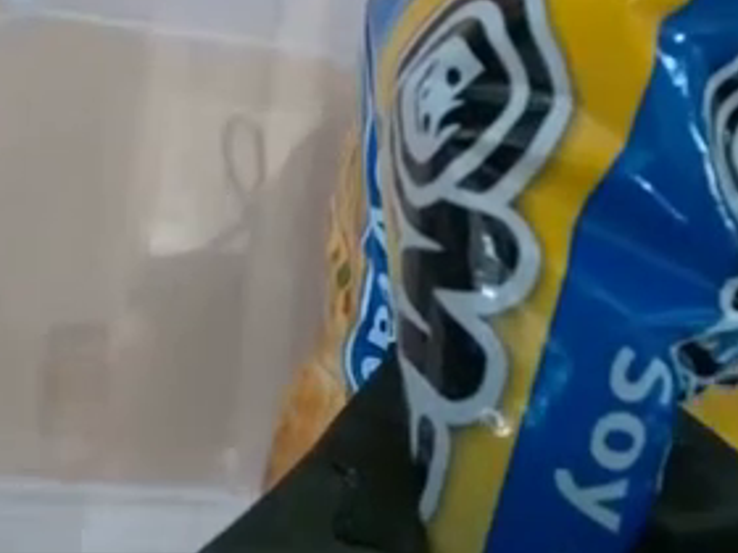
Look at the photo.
**Depth reading at pixel (90,169), in cm? Format: JSON**
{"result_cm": 21.2}

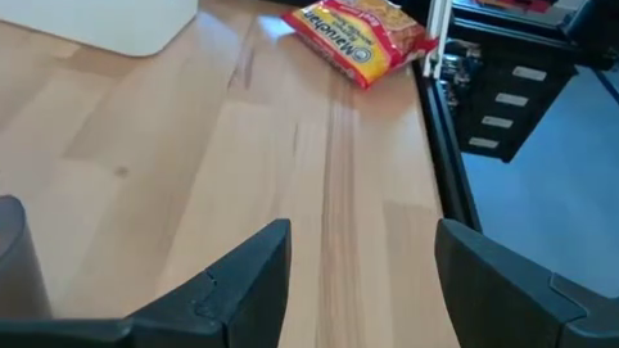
**Depth reading at pixel (378,334), in cm? Format: JSON**
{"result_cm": 25.0}

